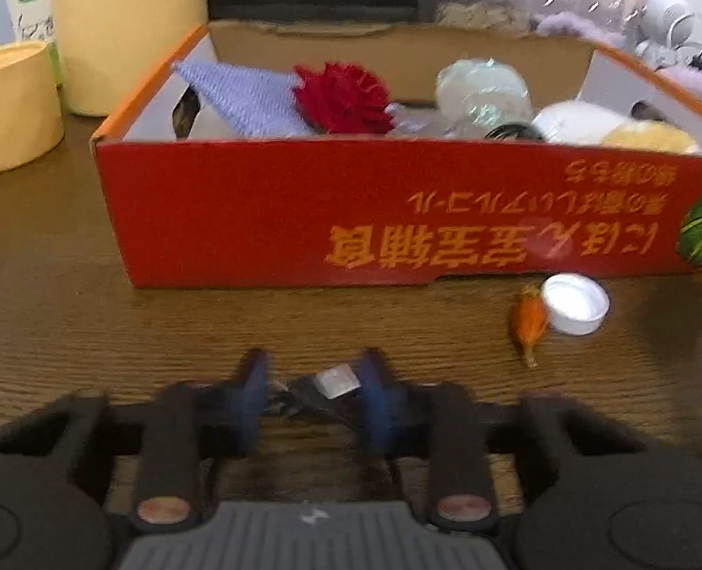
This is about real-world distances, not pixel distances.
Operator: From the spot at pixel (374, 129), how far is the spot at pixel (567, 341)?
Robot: Somewhere around 13.8 centimetres.
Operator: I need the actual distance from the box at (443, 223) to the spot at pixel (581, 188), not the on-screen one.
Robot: Estimated: 6.0 centimetres.
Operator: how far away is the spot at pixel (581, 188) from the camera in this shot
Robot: The depth is 19.3 centimetres.
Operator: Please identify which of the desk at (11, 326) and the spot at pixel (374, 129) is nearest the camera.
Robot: Looks like the desk at (11, 326).
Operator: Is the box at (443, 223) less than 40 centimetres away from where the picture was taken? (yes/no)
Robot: yes
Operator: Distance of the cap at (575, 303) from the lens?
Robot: Approximately 20.3 centimetres.
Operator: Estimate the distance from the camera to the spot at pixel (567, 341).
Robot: Around 19.9 centimetres.
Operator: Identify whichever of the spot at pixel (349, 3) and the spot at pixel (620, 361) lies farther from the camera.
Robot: I'd go with the spot at pixel (349, 3).
